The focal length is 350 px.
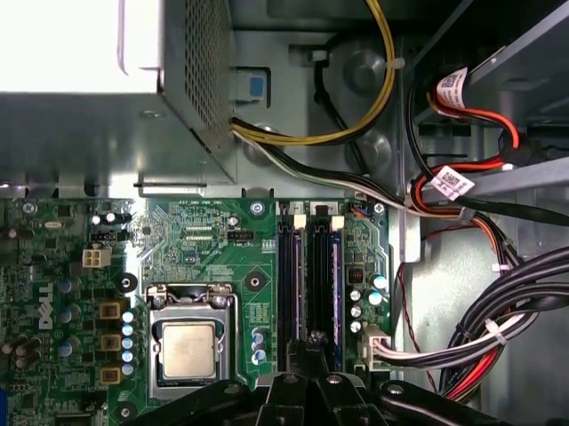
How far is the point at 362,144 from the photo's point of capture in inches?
8.84

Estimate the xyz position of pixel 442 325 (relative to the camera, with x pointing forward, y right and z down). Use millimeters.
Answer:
(229, 103, 71)

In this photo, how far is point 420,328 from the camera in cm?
22.7

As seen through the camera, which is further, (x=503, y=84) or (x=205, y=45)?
(x=503, y=84)

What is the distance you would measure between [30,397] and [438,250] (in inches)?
10.32

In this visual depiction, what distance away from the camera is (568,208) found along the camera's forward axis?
17.3 centimetres

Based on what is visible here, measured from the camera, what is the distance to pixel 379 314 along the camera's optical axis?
0.686 ft

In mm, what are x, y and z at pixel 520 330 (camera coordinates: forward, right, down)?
(154, 105, 50)

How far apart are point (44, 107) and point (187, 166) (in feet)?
0.25

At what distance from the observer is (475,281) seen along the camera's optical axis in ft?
0.76

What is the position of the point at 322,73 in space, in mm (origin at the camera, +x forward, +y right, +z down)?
(223, 24, -92)

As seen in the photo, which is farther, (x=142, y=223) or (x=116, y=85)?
(x=142, y=223)

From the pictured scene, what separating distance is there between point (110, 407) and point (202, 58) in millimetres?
200

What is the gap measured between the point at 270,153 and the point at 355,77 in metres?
0.08

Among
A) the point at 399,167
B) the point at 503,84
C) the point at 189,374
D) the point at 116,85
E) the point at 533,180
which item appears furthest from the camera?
the point at 399,167

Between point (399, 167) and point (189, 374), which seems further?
point (399, 167)

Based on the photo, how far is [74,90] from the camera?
0.222ft

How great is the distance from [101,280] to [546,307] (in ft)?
0.75

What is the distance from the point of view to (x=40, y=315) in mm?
203

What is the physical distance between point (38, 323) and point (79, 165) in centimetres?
11.4

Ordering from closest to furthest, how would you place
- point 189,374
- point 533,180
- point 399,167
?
point 533,180 < point 189,374 < point 399,167

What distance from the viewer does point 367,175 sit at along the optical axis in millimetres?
217

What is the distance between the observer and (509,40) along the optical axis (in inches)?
5.23
